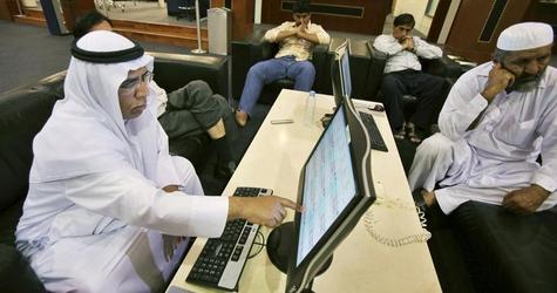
Input: The black keyboard located at (373, 131) and the plastic water bottle located at (310, 108): distance? [metres] Answer in a sentence.
Output: Measured in 3D, the distance from the black keyboard located at (373, 131) to the plastic water bottle located at (310, 108) is 0.40 m.
Input: Give me a length estimate for the plastic water bottle. [metres] Answer in a sentence.
Output: The estimate for the length of the plastic water bottle is 0.19 m.
